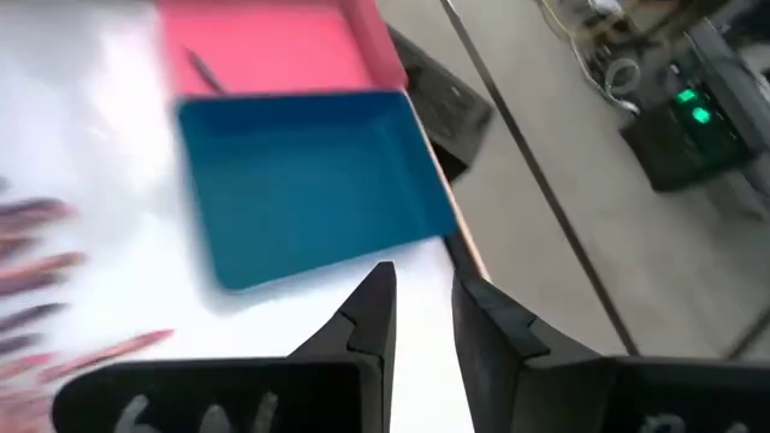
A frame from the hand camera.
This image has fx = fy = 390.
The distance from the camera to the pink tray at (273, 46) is 52.3cm.
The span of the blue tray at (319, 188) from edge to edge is 25.8cm.
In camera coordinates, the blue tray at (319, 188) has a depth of 46.4cm.
